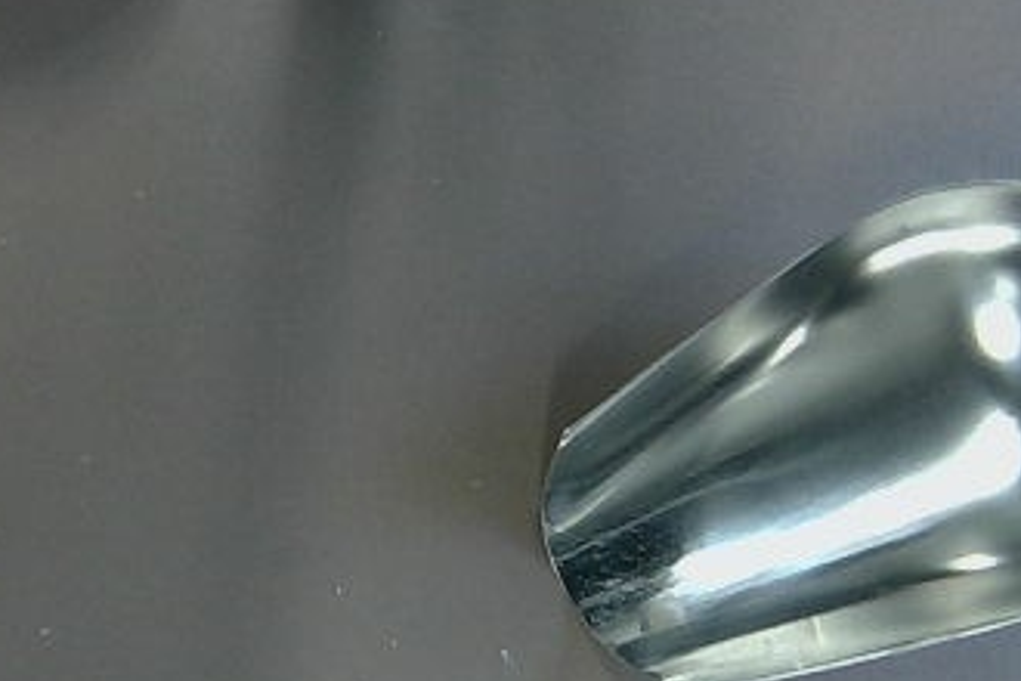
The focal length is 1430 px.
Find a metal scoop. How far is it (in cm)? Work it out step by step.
Position in the image: (945, 428)
Edge pixels: (880, 215), (981, 630)
Size in pixels = √((981 - 880)² + (630 - 215)²) = 427 px
Actual size ≈ 9.8 cm
Distance from the camera = focal length × actual size / size in pixels = 1430 × 9.8 / 427 = 32.8 cm
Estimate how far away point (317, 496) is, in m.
0.358
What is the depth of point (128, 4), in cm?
36.9
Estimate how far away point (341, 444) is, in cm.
35.9
